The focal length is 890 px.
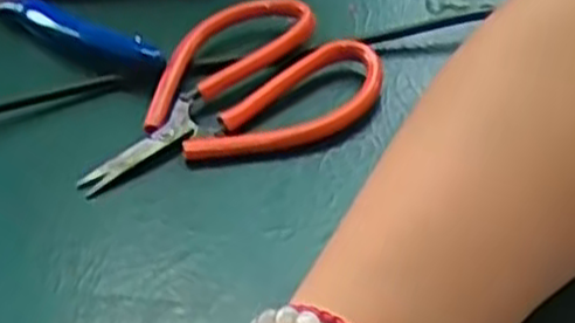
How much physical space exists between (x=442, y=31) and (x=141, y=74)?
0.385ft

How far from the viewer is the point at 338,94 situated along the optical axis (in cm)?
32.9

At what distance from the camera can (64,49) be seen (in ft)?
1.196

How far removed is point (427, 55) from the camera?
1.148 ft

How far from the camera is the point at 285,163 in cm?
30.8

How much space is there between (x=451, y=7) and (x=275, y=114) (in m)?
0.094

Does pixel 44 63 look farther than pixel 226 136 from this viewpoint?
Yes

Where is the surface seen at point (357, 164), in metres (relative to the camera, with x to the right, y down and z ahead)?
(0.024, 0.001, 0.308)

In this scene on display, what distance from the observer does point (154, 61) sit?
343 millimetres

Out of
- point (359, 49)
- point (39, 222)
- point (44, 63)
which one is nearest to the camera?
point (39, 222)

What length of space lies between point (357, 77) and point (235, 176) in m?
0.068

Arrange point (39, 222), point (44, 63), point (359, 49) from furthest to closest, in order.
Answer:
1. point (44, 63)
2. point (359, 49)
3. point (39, 222)

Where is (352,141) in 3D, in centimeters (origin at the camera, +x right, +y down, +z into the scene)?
(2.3, -0.7, 31.1)

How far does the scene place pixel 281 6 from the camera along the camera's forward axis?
351 millimetres

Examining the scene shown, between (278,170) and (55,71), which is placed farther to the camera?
(55,71)

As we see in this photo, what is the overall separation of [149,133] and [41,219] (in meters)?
0.048

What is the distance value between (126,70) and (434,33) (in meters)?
0.121

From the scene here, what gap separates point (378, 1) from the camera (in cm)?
38.2

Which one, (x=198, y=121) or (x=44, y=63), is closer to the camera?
(x=198, y=121)

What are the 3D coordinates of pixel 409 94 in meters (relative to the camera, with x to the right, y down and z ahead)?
(0.045, -0.025, 0.330)

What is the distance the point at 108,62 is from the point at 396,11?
123mm

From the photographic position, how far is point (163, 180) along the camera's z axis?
1.007 ft

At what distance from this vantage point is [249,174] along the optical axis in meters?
0.305
